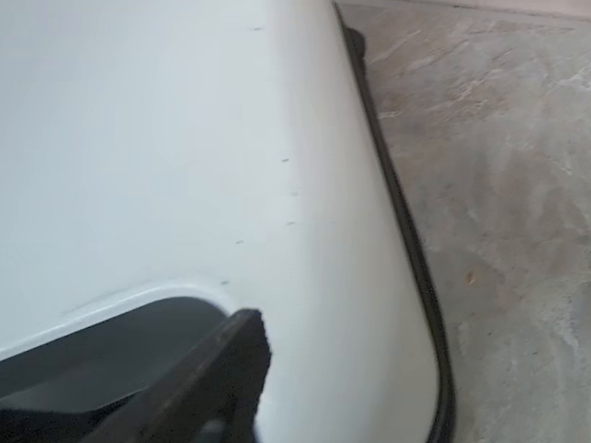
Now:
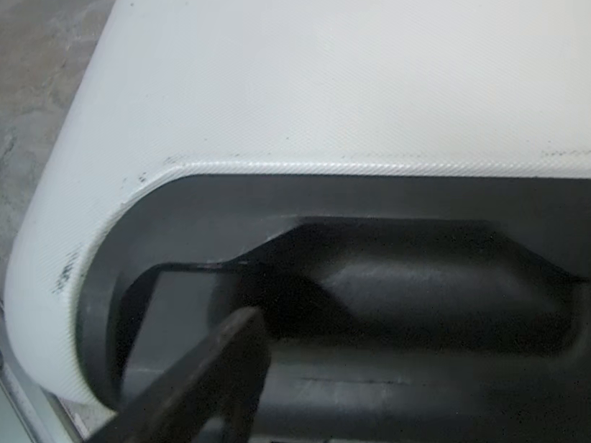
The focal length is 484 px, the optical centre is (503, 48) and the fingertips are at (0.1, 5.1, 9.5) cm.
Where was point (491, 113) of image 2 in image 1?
[19, 299]
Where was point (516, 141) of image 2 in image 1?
[40, 313]
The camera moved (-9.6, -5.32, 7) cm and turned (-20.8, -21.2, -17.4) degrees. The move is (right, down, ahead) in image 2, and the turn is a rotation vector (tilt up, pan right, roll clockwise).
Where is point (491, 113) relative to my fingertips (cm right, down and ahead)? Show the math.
Same point in image 1: (19, 299)
Lens distortion: small
Without the rotation = (19, 299) rotated by (20.8, 21.2, 17.4) degrees = (290, -14)
Disparity in x = 290 - 491 = -201 px
Pixels from centre = 290 - 503 = -213 px
Depth = (focal length × move right - pixels from centre × move ahead) / disparity = (484 × (-9.6) - (-213) × 7) / (-201) = (-4646.4 - (-1491)) / (-201) = -3155.4 / (-201) = 15.7 cm
Right of the camera = (x - centre x) × depth / focal length = (491 - 503) × 15.7 / 484 = -0.4 cm
Down from the camera = (y - centre y) × depth / focal length = (113 - 48) × 15.7 / 484 = 2.1 cm
From the fingertips = (right, down, depth) - fingertips = (-0.4, 2.1, 15.7) - (0.1, 5.1, 9.5) = (-0.5, -3.0, 6.2) cm
Between the fingers? no
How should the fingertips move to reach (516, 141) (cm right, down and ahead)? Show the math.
Same point in image 1: (40, 313)
Lens distortion: small
Without the rotation = (40, 313) rotated by (20.8, 21.2, 17.4) degrees = (302, 0)
Disparity in x = 302 - 516 = -214 px
Pixels from centre = 302 - 503 = -201 px
Depth = (focal length × move right - pixels from centre × move ahead) / disparity = (484 × (-9.6) - (-201) × 7) / (-214) = (-4646.4 - (-1407)) / (-214) = -3239.4 / (-214) = 15.1 cm
Right of the camera ≈ 0.4 cm
Down from the camera ≈ 2.7 cm
From the fingertips = (right, down, depth) - fingertips = (0.4, 2.7, 15.1) - (0.1, 5.1, 9.5) = (0.3, -2.4, 5.6) cm
Between the fingers? no
